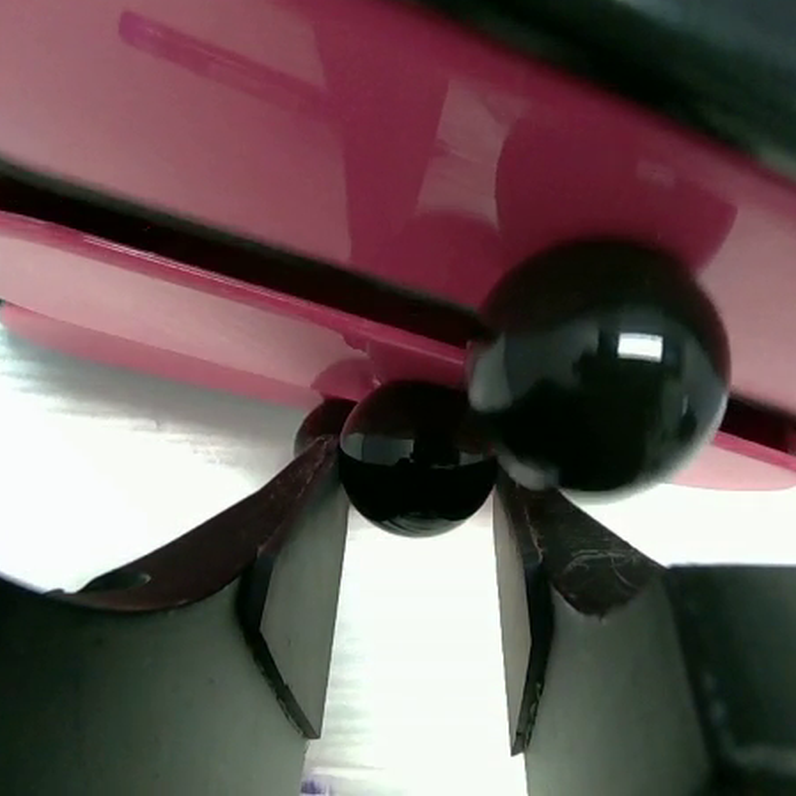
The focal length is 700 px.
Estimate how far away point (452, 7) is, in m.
0.05
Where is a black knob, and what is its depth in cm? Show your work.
Position in the image: (598, 378)
Edges: (468, 366), (727, 366)
Span in pixels = 727 - 468 = 259 px
Real span: about 3.0 cm
Distance from the camera = focal length * real span / span in pixels = 700 * 3.0 / 259 = 8.1 cm
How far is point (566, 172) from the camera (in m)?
0.07
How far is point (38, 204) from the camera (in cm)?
9.8
